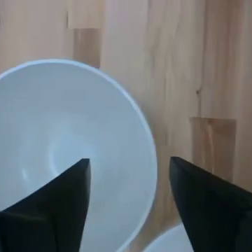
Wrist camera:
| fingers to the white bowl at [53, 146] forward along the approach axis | 10 cm |
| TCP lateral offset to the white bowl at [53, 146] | 6 cm left |
